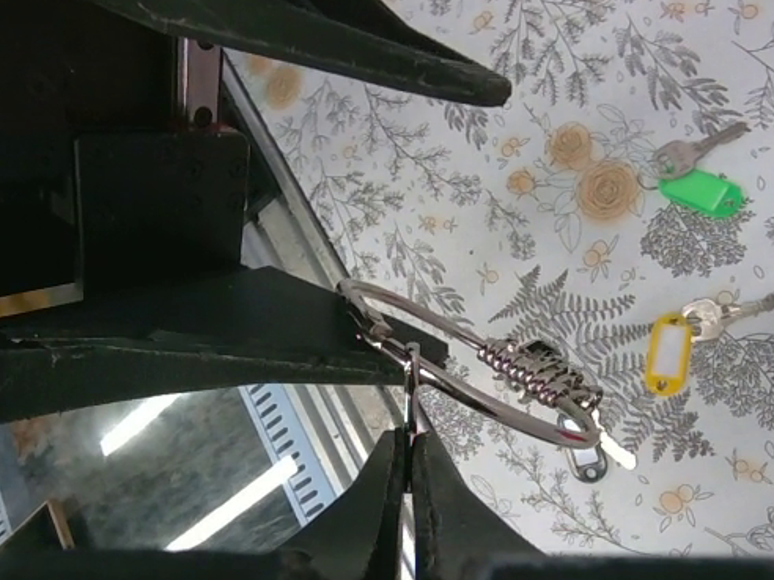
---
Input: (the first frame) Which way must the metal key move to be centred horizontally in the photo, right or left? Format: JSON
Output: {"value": "left"}
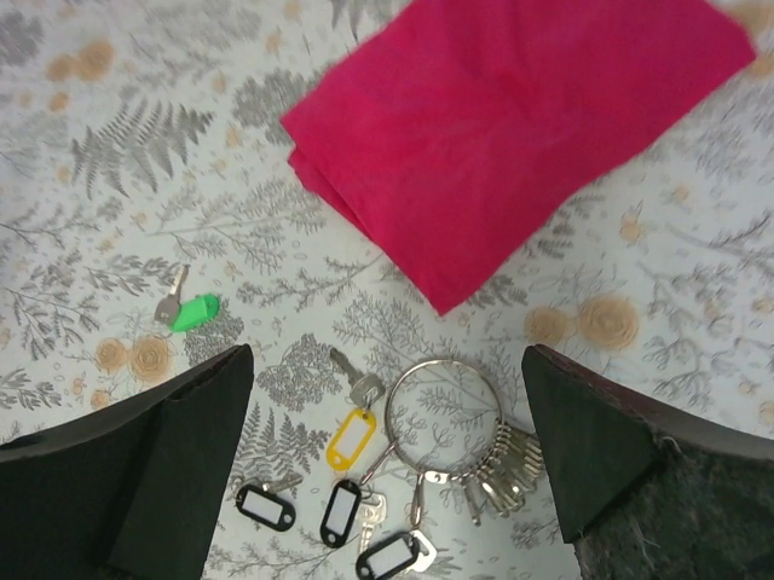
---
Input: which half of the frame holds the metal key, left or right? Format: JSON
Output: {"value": "left"}
